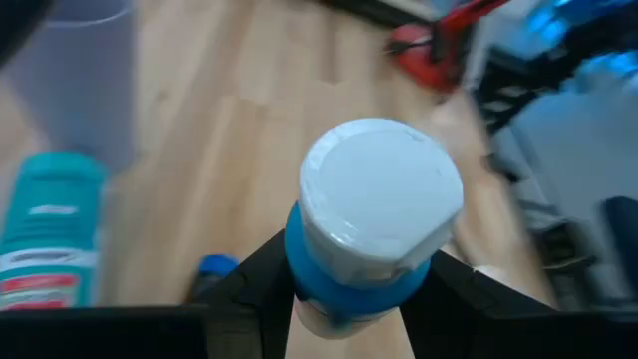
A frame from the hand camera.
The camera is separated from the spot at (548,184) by 209.2 centimeters.
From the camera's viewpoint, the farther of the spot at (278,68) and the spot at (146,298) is the spot at (278,68).
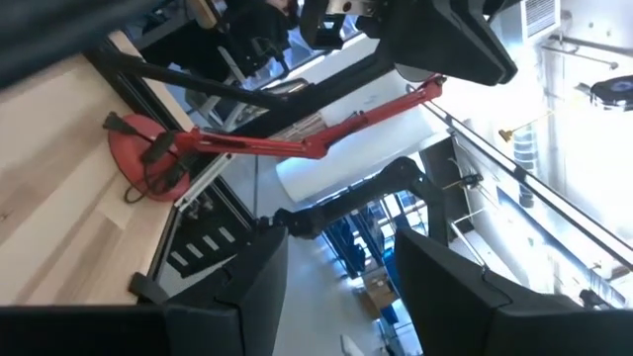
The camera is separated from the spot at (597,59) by 232.3 centimeters.
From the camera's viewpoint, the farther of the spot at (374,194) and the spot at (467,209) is the spot at (467,209).
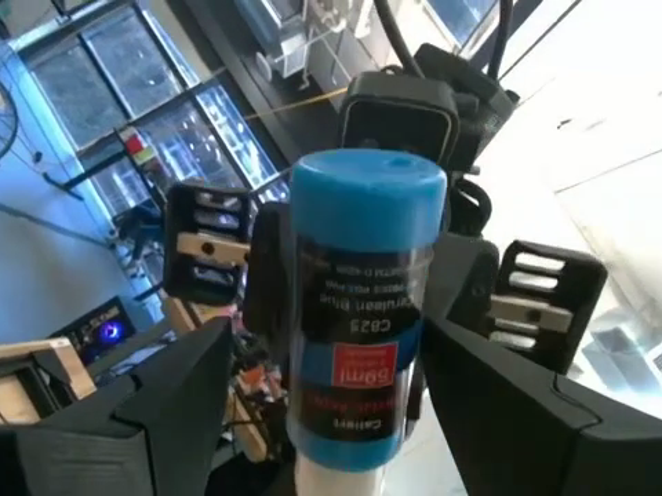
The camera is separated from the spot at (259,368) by 198.6 centimeters.
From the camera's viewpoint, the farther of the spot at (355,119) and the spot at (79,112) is the spot at (79,112).
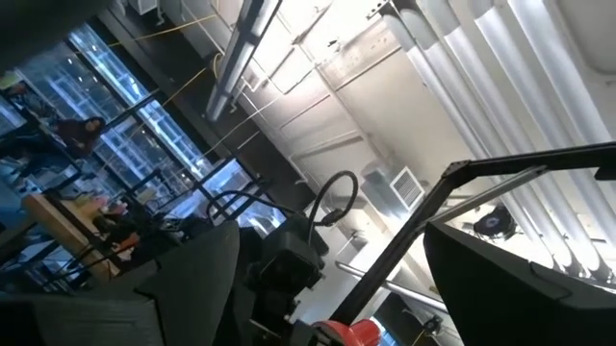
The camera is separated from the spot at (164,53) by 409.4 centimeters.
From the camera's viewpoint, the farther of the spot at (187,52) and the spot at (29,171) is the spot at (187,52).
